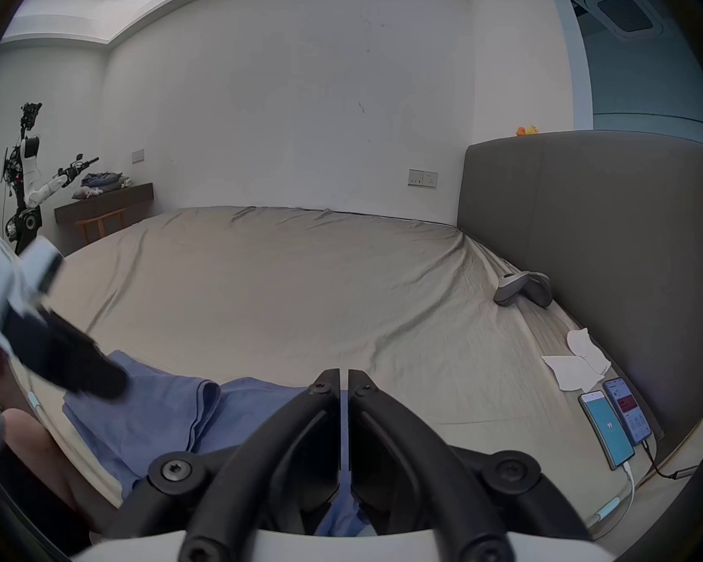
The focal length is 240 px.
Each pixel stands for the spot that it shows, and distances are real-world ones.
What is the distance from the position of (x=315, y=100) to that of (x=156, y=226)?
3.757 ft

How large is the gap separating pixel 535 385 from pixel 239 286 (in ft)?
2.059

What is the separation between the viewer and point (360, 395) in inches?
3.35

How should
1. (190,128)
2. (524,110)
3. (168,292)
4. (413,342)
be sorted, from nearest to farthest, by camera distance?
(413,342), (168,292), (524,110), (190,128)

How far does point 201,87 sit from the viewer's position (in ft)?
3.332

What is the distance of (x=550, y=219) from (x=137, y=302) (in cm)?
112.0

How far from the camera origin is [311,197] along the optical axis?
1.361 meters

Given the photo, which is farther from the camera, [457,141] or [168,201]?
[168,201]

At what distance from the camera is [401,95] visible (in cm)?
106.3

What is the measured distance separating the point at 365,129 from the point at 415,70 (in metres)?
0.497

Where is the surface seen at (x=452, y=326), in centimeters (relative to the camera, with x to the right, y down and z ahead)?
(19.8, 9.0, 43.4)

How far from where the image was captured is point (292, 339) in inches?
15.01

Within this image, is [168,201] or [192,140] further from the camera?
[168,201]

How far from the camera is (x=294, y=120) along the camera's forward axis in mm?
1156

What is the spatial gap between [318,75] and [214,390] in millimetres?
1542

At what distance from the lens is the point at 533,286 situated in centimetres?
51.3

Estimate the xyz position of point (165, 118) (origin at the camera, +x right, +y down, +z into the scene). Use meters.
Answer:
(-1.364, -1.178, 1.096)

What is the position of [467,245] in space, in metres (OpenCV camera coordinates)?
(0.507, -0.153, 0.955)

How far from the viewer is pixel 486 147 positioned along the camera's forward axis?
89.3 centimetres

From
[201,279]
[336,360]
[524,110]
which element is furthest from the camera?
[524,110]

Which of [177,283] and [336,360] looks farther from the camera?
[177,283]

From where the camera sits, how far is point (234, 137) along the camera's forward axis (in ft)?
3.935

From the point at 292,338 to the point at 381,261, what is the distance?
0.411m
